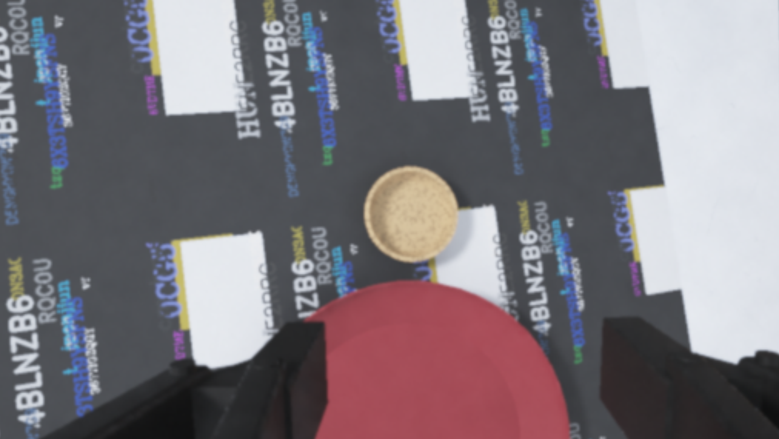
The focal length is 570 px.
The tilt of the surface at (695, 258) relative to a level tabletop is 0°.
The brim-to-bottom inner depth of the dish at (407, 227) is 11 millimeters.
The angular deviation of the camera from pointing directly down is 12°.
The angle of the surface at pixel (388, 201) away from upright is 89°.
